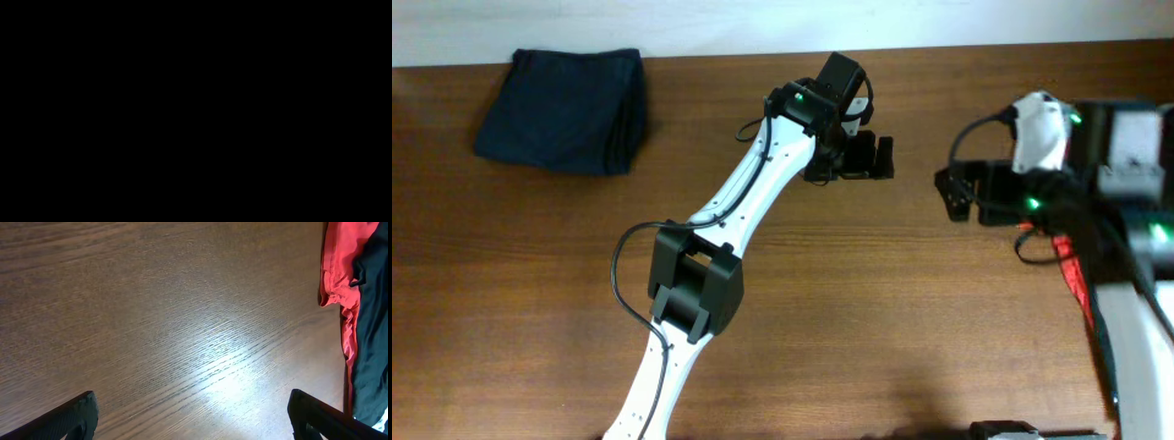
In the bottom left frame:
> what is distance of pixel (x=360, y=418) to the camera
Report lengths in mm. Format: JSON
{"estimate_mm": 442}
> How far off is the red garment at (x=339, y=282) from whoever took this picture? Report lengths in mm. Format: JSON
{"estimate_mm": 286}
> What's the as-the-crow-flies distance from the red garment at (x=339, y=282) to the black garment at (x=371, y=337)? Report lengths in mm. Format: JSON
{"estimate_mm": 185}
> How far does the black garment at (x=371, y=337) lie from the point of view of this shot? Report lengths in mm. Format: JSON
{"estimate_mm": 382}
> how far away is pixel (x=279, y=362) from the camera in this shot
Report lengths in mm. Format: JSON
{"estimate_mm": 283}
